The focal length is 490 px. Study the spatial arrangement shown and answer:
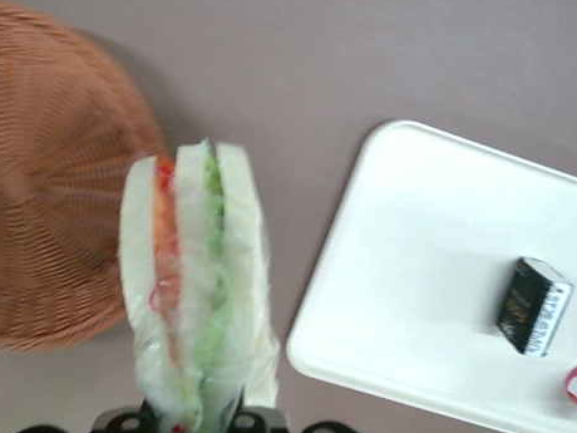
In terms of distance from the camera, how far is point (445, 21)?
15.65 inches

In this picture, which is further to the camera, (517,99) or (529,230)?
(529,230)

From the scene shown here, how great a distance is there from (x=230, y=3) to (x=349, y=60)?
10.7 cm

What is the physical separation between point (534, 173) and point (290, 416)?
337 millimetres

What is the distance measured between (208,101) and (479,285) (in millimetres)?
302

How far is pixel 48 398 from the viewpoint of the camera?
1.658ft

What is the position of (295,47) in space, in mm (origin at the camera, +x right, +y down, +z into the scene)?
(5, -139, 401)

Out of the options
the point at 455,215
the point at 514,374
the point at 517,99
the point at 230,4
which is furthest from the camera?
the point at 514,374

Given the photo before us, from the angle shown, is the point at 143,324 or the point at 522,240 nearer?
the point at 143,324

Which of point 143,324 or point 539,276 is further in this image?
point 539,276

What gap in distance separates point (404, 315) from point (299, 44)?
27.0 centimetres

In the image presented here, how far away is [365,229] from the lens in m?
0.449

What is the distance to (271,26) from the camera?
0.396 meters

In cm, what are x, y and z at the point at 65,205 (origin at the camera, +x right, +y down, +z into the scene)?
(-20.0, -1.0, 42.4)

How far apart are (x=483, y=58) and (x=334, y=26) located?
12.4cm

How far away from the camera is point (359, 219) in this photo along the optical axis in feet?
1.463

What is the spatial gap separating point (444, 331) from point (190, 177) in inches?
15.87

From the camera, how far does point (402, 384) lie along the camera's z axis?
50.3cm

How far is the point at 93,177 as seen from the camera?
41.9cm

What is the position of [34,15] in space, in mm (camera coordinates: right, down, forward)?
(-185, -146, 343)

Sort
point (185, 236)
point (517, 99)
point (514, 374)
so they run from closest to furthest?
point (185, 236) → point (517, 99) → point (514, 374)

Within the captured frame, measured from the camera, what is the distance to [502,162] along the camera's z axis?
43.2 centimetres

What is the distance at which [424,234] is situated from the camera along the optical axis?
1.484 feet
